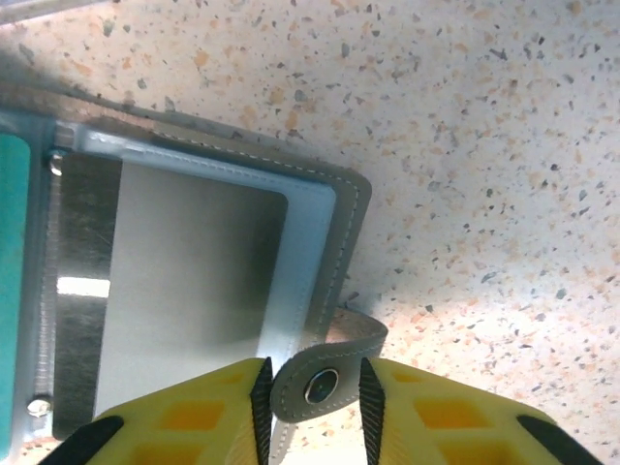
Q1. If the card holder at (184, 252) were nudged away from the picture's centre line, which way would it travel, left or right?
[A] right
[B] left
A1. [B]

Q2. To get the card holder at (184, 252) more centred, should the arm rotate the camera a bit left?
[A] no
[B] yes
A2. [B]

